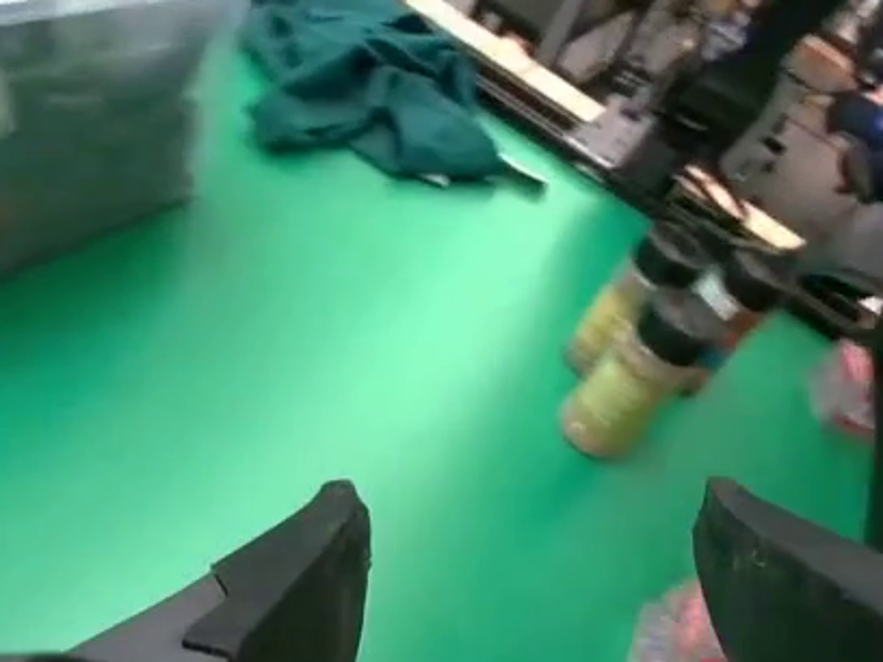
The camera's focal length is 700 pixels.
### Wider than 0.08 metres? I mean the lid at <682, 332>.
No.

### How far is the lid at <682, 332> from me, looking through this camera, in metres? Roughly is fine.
Looking through the camera, the lid at <682, 332> is about 0.36 metres away.

